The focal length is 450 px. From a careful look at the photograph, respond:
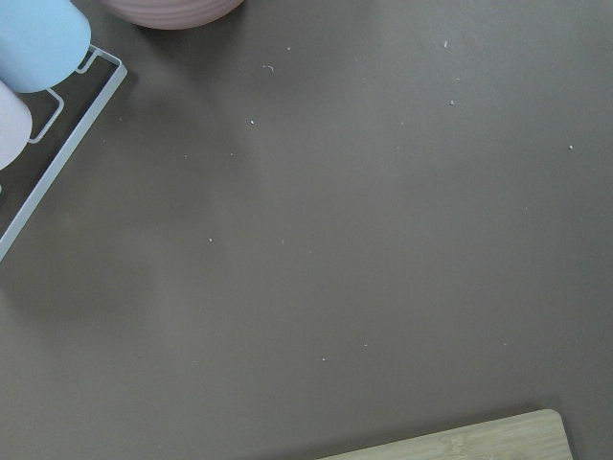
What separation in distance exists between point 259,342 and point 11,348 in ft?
0.635

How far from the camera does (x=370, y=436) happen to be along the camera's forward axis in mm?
343

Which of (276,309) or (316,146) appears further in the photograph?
(316,146)

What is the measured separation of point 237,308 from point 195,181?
4.46 inches

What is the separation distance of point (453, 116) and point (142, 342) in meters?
0.329

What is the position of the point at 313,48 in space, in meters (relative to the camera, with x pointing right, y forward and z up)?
(0.006, 0.411, 0.170)

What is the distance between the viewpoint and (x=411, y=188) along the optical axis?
387 mm

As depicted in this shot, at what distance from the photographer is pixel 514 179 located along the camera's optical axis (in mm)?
392

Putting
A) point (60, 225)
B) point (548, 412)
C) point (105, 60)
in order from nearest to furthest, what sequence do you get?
point (548, 412), point (60, 225), point (105, 60)

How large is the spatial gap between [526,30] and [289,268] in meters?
0.321

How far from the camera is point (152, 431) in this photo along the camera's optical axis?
1.110 ft

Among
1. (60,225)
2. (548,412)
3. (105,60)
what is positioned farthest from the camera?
(105,60)

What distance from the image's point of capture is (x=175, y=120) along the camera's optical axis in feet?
1.284

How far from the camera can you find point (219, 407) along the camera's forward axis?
34.4 cm

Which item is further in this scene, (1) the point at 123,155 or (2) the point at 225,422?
(1) the point at 123,155

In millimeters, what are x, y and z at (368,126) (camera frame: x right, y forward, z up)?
(55, 397, 94)

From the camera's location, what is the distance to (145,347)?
35.1 cm

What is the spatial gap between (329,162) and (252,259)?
10.8 cm

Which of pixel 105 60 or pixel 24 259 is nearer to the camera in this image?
pixel 24 259

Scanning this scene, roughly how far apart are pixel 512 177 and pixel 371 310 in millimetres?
173

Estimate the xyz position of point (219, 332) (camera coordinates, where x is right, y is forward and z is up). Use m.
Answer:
(-0.069, 0.355, -0.079)

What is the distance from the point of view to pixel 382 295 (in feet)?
1.202

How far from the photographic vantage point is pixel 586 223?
0.386 meters
